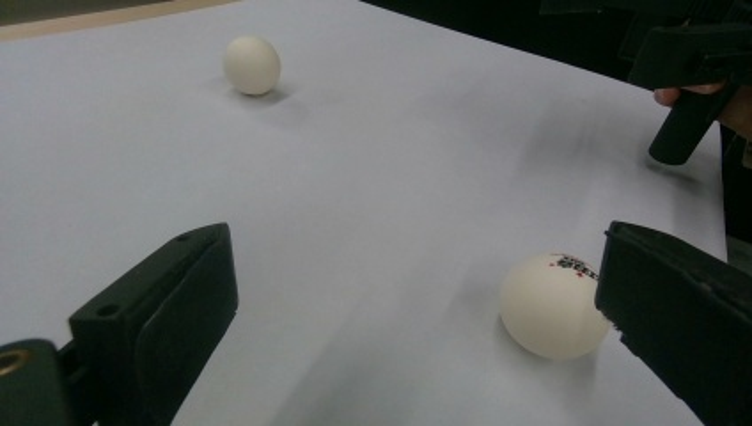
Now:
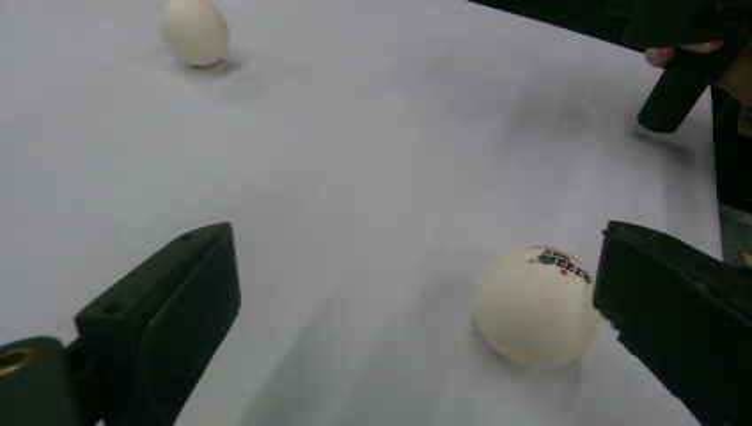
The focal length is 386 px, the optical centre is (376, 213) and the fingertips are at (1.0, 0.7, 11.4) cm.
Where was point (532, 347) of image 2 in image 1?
[553, 339]
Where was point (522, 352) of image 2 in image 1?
[544, 346]
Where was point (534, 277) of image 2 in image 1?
[554, 278]
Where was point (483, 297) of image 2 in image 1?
[508, 297]
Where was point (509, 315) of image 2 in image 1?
[533, 311]
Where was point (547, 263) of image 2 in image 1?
[565, 267]
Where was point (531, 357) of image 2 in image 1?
[552, 350]
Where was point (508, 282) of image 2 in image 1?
[532, 283]
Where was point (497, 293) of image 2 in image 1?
[522, 293]
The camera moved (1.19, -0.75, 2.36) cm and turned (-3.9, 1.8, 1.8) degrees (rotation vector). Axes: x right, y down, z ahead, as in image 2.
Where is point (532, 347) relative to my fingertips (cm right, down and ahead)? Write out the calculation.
Match in image 1: (553, 339)
Lens distortion: small
With the camera's turn undone = (553, 339) rotated by (3.9, -1.8, -1.8) degrees = (539, 304)
Parallax in y = 304 - 347 = -43 px
Pixels from centre = 304 - 213 = 91 px
Depth = (focal length * move down - pixels from centre * move ahead) / parallax = (386 * (-0.75) - 91 * 2.36) / (-43) = (-289.5 - 214.76) / (-43) = -504.26 / (-43) = 11.7 cm
Right of the camera = (x - centre x) * depth / focal length = (532 - 376) * 11.7 / 386 = 4.7 cm
Down from the camera = (y - centre y) * depth / focal length = (347 - 213) * 11.7 / 386 = 4.1 cm
From the fingertips = (right, down, depth) - fingertips = (4.7, 4.1, 11.7) - (1.0, 0.7, 11.4) = (3.7, 3.4, 0.3) cm
Would the fingertips close on that exact spot? no
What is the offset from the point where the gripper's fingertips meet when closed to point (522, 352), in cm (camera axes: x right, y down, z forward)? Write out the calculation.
Match in image 1: (544, 346)
Lens distortion: small
With the camera's turn undone = (544, 346) rotated by (3.9, -1.8, -1.8) degrees = (530, 311)
Parallax in y = 311 - 352 = -41 px
Pixels from centre = 311 - 213 = 98 px
Depth = (focal length * move down - pixels from centre * move ahead) / parallax = (386 * (-0.75) - 98 * 2.36) / (-41) = (-289.5 - 231.28) / (-41) = -520.78 / (-41) = 12.7 cm
Right of the camera = (x - centre x) * depth / focal length = (522 - 376) * 12.7 / 386 = 4.8 cm
Down from the camera = (y - centre y) * depth / focal length = (352 - 213) * 12.7 / 386 = 4.6 cm
From the fingertips = (right, down, depth) - fingertips = (4.8, 4.6, 12.7) - (1.0, 0.7, 11.4) = (3.8, 3.9, 1.3) cm
Would the fingertips close on that exact spot? no
